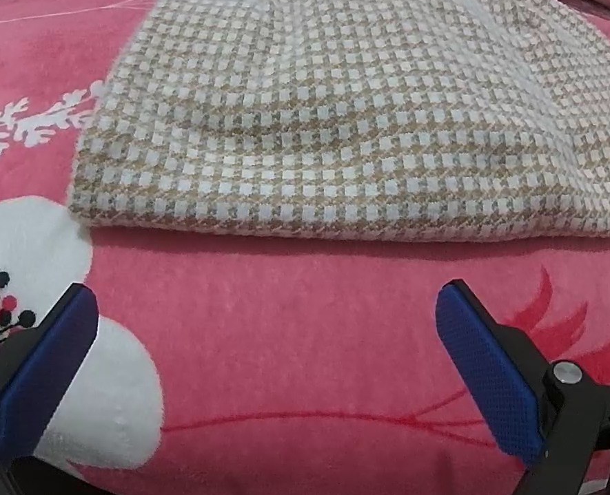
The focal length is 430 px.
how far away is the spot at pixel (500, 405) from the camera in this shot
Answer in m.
0.080
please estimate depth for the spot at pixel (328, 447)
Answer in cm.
19.8
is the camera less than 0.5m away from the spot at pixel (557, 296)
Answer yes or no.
yes
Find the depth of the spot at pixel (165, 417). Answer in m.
0.198
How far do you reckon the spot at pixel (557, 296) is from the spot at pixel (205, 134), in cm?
24.9
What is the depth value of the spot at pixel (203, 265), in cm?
23.3
